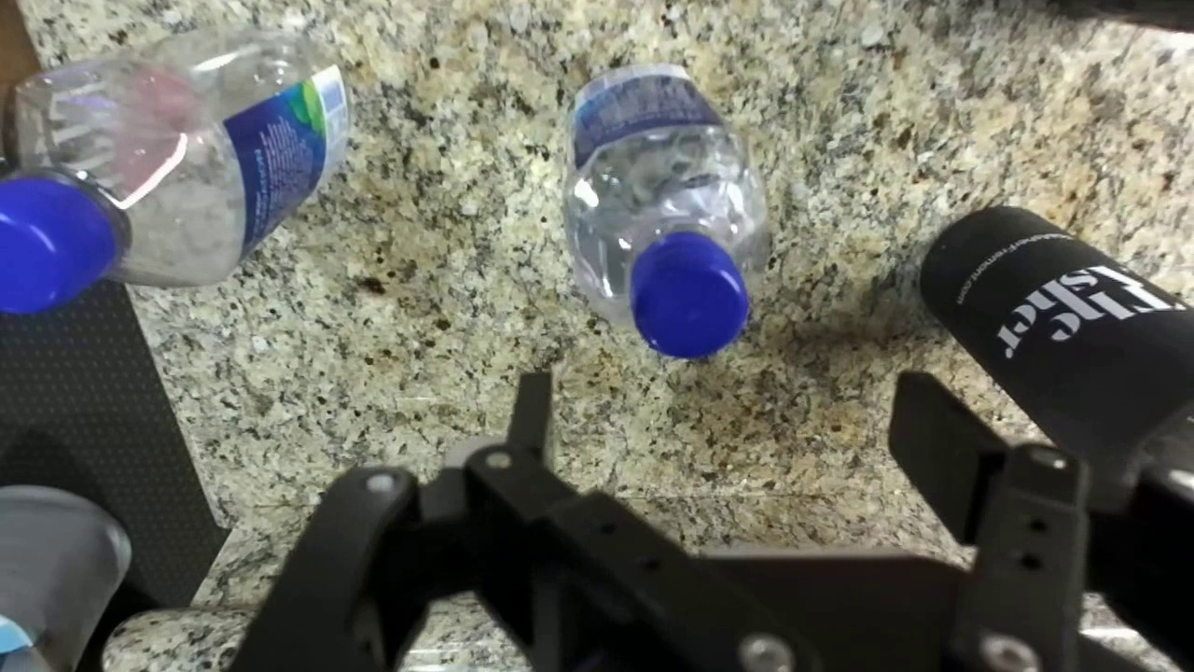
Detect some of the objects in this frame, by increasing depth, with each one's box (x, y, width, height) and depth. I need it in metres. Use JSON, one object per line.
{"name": "clear plastic bottle", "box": [564, 65, 206, 293], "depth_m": 0.190}
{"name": "clear plastic bottle", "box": [0, 29, 350, 284], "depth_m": 0.191}
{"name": "black cylindrical bottle", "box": [920, 207, 274, 304], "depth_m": 0.252}
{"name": "black textured mat", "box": [0, 283, 228, 343], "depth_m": 1.420}

